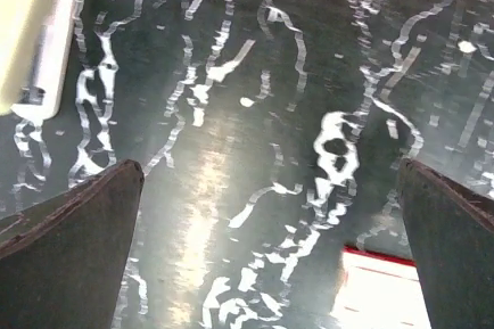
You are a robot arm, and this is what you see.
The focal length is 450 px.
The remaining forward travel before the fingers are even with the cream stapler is 108 mm.
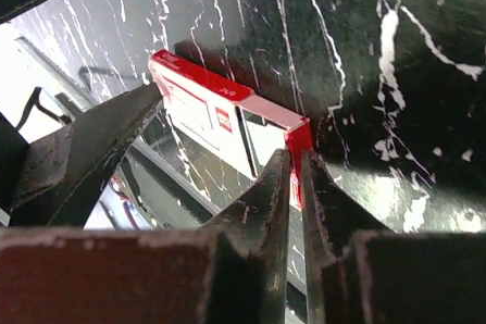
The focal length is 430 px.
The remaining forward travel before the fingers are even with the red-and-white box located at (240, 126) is 18 mm.
